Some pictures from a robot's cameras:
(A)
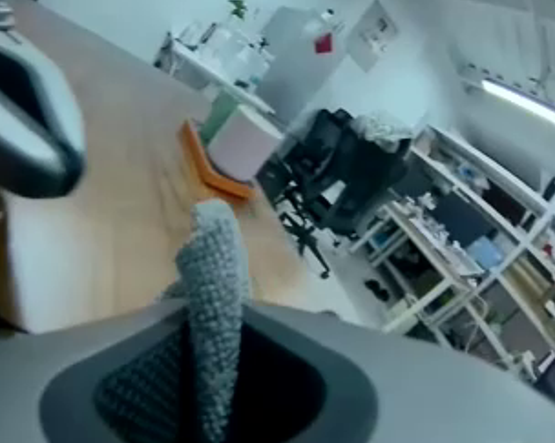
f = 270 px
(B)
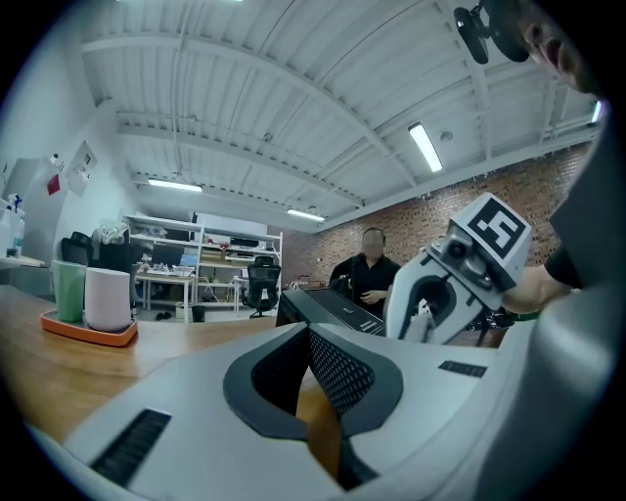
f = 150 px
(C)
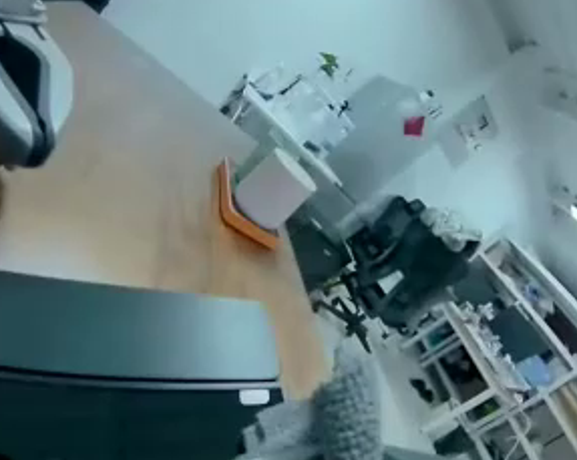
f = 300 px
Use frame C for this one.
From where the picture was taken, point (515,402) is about 195 centimeters away.
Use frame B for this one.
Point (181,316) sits 180 centimeters from the camera.
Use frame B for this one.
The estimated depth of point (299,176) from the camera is 272 centimeters.
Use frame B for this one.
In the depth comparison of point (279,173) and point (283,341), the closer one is point (283,341).
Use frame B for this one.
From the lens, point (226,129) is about 164 centimeters away.
